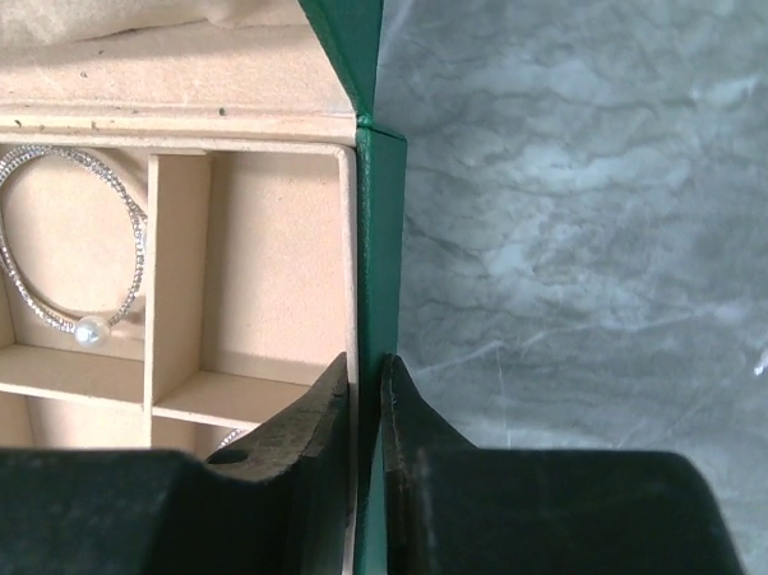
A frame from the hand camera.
[request] On which side, left or right, of the fingers is the box lid at (x=290, y=75)?
a: right
b: left
[reply] b: left
[request] Checking: how far is the box lid at (x=290, y=75) from my camera right now?
a: 31.1 cm
b: 64.0 cm
c: 15.1 cm
[reply] c: 15.1 cm
